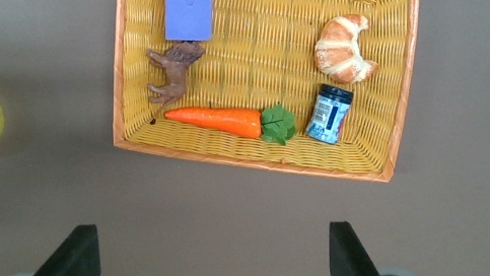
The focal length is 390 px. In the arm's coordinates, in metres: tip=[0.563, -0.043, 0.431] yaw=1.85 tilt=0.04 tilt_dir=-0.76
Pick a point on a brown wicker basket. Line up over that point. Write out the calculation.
Brown wicker basket: at (276, 0)
Spot straight below the gripper: (241, 87)
Error right in the image ≈ 0.052 m
Error up in the image ≈ 0.127 m
Image right, in the arm's axes = (cos(yaw), sin(yaw)) = (cos(1.85), sin(1.85)) = (-0.276, 0.961)
Image up, in the arm's axes = (-sin(yaw), cos(yaw)) = (-0.961, -0.276)
Move = error right × image right + error up × image up = 0.052 × (-0.276, 0.961) + 0.127 × (-0.961, -0.276) = (-0.136, 0.015) m
Goal = tip + move = (0.563, -0.043) + (-0.136, 0.015) = (0.427, -0.028) m
Distance to move = √((-0.136)² + 0.015²) = 0.137 m
Lined up before moving (within 0.02 m)? 0.137 ≥ 0.02, so no
